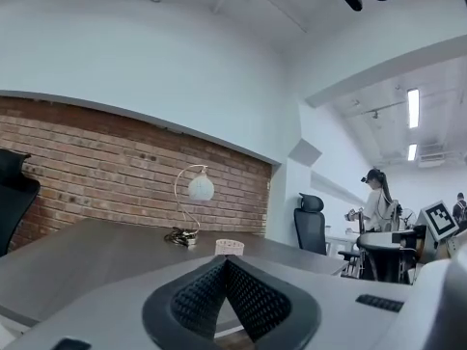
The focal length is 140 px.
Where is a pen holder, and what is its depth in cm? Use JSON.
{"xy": [229, 246], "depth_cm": 41.1}
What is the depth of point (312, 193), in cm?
176.6
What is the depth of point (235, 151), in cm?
125.6
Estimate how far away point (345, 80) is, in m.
0.951
